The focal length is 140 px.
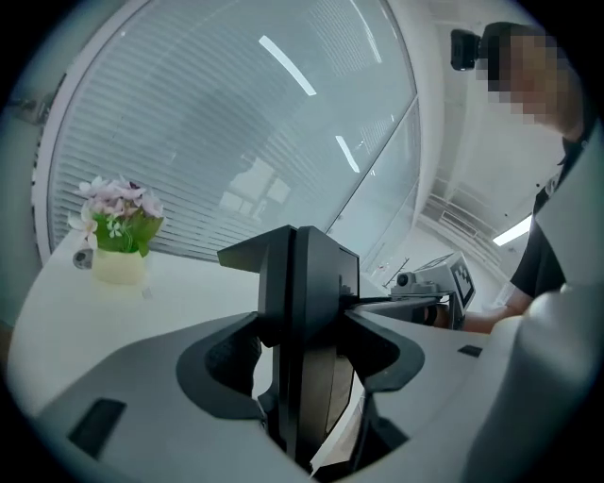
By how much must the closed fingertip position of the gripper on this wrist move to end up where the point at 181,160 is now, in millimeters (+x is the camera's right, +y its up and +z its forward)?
(-311, 258, 159)

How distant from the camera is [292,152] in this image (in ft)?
1.474

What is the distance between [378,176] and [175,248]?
1149mm

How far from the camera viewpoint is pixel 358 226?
1.038 m

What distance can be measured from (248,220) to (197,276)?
10.20 inches

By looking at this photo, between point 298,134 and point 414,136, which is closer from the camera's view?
point 298,134

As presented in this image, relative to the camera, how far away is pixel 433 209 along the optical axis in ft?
8.735

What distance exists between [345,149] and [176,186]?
0.664m

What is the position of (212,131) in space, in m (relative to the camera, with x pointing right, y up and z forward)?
(-0.227, 0.282, 0.276)

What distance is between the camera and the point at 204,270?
0.424 metres

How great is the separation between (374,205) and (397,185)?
44.4 centimetres

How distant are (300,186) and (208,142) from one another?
1.181 feet

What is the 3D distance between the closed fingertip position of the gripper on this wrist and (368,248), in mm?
1601

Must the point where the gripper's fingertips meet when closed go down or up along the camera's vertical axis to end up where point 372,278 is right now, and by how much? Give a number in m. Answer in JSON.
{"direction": "down", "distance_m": 0.227}

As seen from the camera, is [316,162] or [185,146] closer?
[185,146]

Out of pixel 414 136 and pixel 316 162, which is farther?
pixel 414 136

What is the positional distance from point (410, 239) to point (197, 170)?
393.3 centimetres

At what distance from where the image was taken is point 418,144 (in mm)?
1033

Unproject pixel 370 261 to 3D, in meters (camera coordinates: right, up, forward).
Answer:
(0.987, -0.292, 1.927)

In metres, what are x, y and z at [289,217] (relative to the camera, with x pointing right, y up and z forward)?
(-0.054, 0.105, 0.612)

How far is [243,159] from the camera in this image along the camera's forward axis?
0.373 m

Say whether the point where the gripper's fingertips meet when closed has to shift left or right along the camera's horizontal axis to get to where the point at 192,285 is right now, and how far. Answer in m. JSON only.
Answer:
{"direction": "left", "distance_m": 0.331}

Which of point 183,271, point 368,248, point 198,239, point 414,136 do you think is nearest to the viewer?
point 183,271

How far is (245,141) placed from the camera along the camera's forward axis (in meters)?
0.345

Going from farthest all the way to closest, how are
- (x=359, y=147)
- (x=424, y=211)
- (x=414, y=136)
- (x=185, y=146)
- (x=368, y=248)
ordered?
(x=424, y=211) → (x=368, y=248) → (x=414, y=136) → (x=359, y=147) → (x=185, y=146)

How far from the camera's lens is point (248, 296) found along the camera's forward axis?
0.489 meters

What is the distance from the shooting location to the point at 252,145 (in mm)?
362
